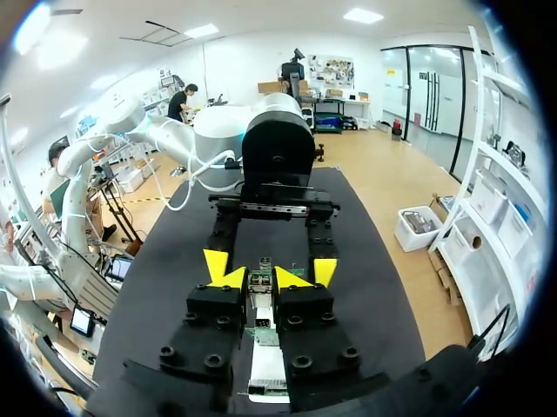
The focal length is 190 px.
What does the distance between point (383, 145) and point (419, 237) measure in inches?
92.50

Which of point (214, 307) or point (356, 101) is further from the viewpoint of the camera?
point (356, 101)

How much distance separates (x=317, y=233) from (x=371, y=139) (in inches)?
143.06

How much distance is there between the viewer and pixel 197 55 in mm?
2619

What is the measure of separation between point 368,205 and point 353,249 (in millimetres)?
1419

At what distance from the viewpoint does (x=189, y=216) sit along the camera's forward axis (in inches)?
21.82

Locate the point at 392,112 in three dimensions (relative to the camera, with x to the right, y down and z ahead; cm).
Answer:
(286.2, -204.3, 306.6)

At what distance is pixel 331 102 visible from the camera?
9.376 feet

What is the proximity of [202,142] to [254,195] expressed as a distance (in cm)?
18.4

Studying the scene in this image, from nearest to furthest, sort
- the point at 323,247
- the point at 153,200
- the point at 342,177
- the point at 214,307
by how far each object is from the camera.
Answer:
the point at 214,307, the point at 323,247, the point at 342,177, the point at 153,200

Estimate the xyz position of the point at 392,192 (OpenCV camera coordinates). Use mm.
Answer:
(1388, -109, 1676)

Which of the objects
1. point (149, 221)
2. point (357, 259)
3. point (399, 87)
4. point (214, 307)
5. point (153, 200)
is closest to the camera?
point (214, 307)

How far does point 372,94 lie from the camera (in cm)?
297.5

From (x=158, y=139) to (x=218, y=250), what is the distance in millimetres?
396

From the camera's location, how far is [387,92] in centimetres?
293.7

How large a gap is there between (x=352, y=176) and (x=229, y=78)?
2.91m

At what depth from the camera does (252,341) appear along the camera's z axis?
251mm

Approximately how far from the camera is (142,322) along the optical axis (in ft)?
0.87

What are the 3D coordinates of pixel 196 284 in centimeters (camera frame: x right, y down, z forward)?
(-15.5, 18.2, 35.6)

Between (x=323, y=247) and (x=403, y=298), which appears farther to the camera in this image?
(x=403, y=298)

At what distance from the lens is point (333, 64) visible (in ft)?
8.78

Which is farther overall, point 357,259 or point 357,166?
point 357,166

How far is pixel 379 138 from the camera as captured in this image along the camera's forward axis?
3.01m
